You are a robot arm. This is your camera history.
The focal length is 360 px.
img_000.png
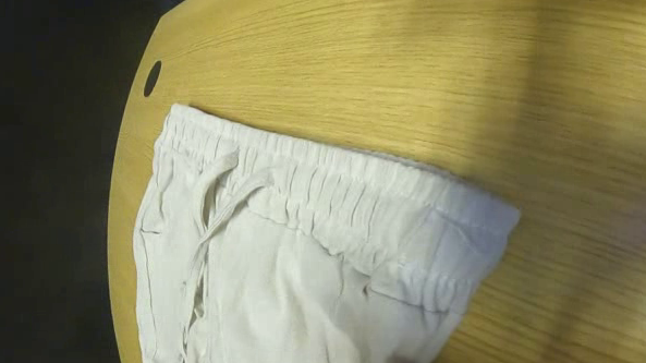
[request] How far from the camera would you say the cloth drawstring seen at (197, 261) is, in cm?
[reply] The depth is 22.8cm.
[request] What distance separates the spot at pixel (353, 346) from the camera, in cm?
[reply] Roughly 13.2cm.
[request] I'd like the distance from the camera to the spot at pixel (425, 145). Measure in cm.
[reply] Its depth is about 13.4cm.
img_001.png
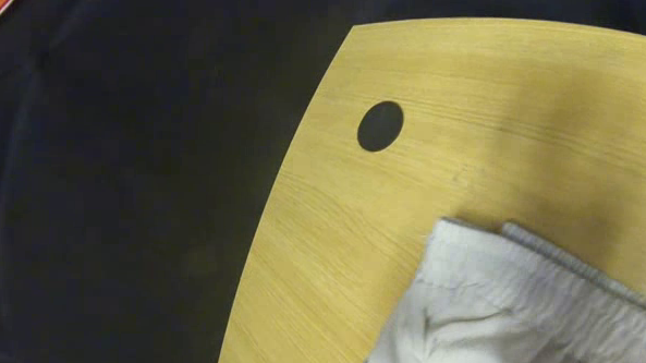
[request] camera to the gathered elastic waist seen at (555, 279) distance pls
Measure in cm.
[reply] The depth is 15.9cm.
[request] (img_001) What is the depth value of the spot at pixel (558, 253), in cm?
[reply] The camera is 16.6cm from the spot at pixel (558, 253).
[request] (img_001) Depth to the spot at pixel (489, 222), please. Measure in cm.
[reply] The depth is 21.1cm.
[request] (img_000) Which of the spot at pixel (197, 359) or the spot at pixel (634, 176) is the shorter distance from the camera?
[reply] Should be the spot at pixel (634, 176).
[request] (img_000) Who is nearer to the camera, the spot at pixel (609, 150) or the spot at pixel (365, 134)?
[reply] The spot at pixel (609, 150) is closer to the camera.
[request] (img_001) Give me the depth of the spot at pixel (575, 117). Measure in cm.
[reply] About 18.6cm from the camera.
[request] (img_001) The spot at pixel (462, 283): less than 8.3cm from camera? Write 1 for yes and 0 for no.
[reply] 0
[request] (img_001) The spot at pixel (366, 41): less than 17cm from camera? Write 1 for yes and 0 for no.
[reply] 0
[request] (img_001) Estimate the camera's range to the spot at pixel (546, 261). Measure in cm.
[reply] Close to 16.7cm.
